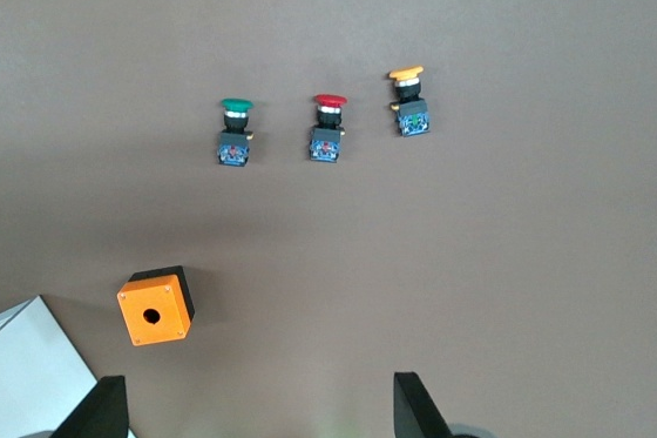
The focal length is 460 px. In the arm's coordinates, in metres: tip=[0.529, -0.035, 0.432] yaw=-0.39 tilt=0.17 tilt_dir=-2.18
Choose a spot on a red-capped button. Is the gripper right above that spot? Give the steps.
Red-capped button: at (327, 100)
Spot straight below the gripper: (290, 167)
Error right in the image ≈ 0.044 m
Error up in the image ≈ 0.084 m
Image right, in the arm's axes = (cos(yaw), sin(yaw)) = (cos(-0.39), sin(-0.39)) = (0.925, -0.380)
Image up, in the arm's axes = (-sin(yaw), cos(yaw)) = (0.380, 0.925)
Move = error right * image right + error up * image up = 0.044 * (0.925, -0.380) + 0.084 * (0.380, 0.925) = (0.073, 0.061) m
Target = tip + move = (0.529, -0.035) + (0.073, 0.061) = (0.602, 0.026) m
Distance to move = sqrt(0.073^2 + 0.061^2) = 0.095 m
Lined up (within 0.02 m)? 0.095 >= 0.02, so no
